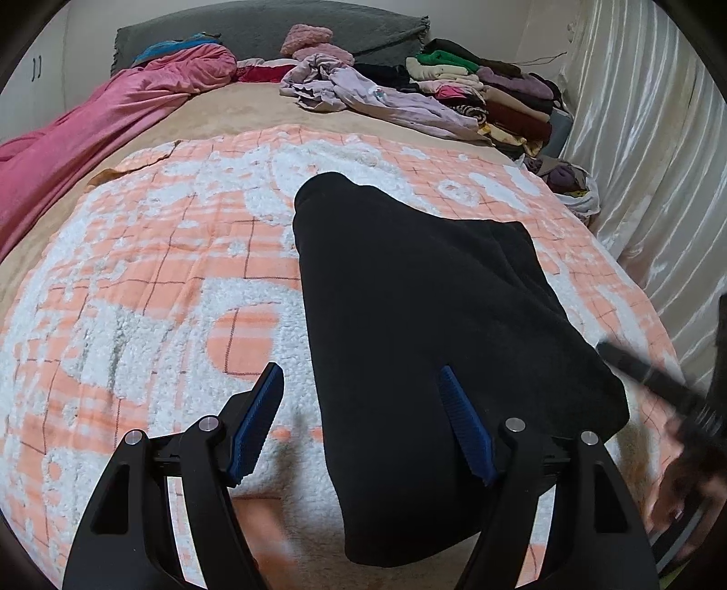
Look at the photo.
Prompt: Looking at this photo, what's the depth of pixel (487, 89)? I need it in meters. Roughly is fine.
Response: 1.16 meters

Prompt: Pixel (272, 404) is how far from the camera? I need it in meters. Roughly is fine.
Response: 0.10 meters

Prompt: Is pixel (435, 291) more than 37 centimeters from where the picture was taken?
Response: no

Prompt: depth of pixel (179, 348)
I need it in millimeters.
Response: 152 millimeters

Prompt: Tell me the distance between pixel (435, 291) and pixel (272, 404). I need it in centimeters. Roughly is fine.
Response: 11 centimeters

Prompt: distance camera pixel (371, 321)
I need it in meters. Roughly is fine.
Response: 0.14 meters

